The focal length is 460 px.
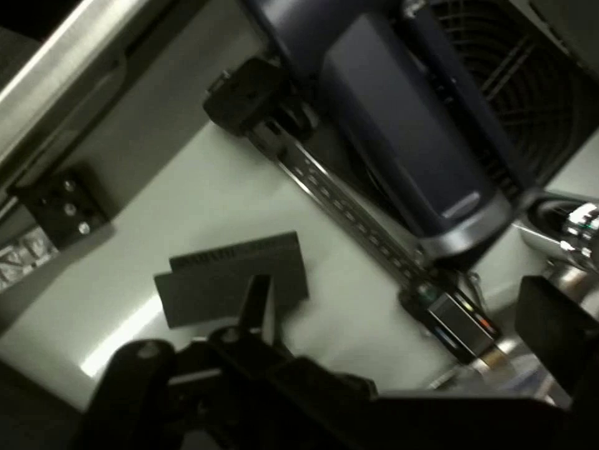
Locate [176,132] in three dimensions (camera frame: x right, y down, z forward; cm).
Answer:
(-6.8, -5.1, 25.7)

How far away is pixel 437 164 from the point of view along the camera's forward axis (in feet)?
0.69

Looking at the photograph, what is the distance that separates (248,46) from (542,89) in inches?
6.37

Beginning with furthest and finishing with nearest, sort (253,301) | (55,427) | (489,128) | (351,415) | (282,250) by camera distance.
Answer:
(55,427) → (282,250) → (489,128) → (253,301) → (351,415)

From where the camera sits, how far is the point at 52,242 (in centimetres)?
25.4

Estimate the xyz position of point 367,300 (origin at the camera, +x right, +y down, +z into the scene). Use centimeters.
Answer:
(4.2, 4.6, 28.0)

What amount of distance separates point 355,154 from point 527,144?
0.320 feet

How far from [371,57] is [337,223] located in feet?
0.33

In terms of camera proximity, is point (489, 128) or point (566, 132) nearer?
point (489, 128)

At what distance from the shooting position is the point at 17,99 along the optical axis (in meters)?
0.18

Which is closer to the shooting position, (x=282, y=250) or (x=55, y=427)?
(x=282, y=250)

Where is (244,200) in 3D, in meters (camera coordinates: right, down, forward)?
(-0.031, -0.014, 0.265)

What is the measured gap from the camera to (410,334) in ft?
0.94

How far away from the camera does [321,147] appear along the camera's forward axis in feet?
0.82

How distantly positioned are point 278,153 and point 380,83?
73mm

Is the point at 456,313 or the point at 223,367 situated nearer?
the point at 223,367

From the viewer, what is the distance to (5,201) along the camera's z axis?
24.5cm

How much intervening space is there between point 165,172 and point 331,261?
4.28 inches

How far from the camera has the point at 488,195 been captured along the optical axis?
0.21 meters

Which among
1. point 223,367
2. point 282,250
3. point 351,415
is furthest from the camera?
point 282,250

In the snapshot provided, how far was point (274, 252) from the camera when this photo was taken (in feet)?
0.79

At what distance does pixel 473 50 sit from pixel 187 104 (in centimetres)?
15.7

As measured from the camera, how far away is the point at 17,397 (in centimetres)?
26.6
